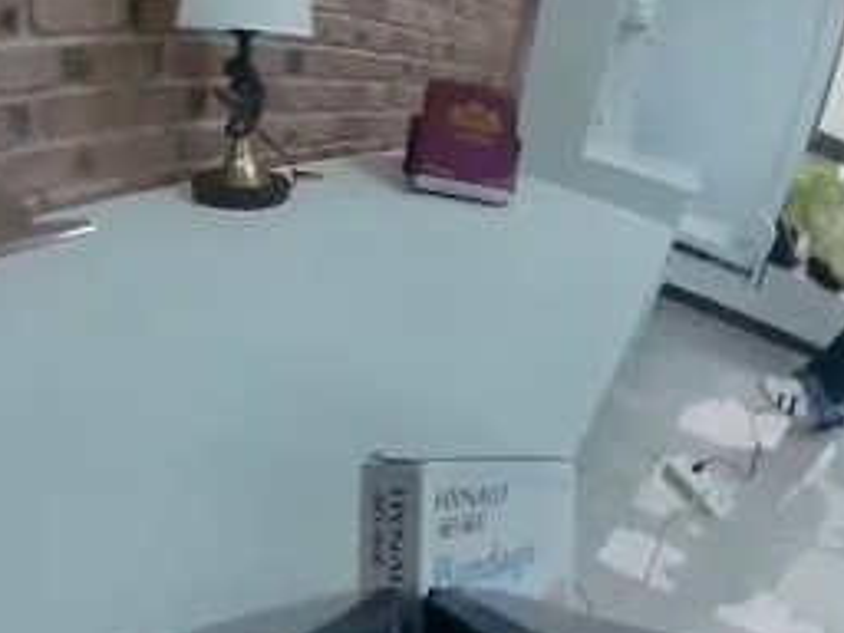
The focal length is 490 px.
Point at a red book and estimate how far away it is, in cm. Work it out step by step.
Location: (463, 133)
Endpoints: (409, 131), (519, 149)
Span in the image = sqrt((519 - 409)^2 + (149 - 131)^2) = 111 px
Real span ≈ 18.0 cm
Distance from the camera = focal length * real span / span in the image = 490 * 18.0 / 111 = 79.5 cm
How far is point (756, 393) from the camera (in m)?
1.853
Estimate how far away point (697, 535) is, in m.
1.181
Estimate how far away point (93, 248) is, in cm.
44.7
